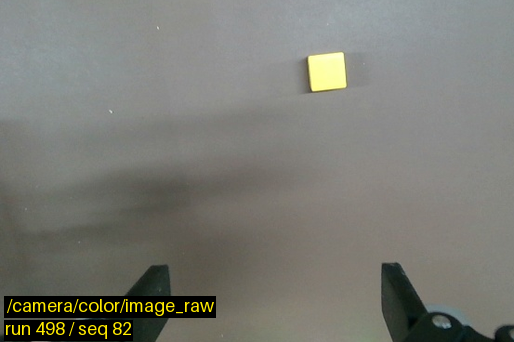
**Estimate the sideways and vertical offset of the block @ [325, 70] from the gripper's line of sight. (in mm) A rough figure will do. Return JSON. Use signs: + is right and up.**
{"right_mm": 54, "up_mm": 117}

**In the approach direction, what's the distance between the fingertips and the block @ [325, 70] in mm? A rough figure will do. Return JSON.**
{"value_mm": 392}

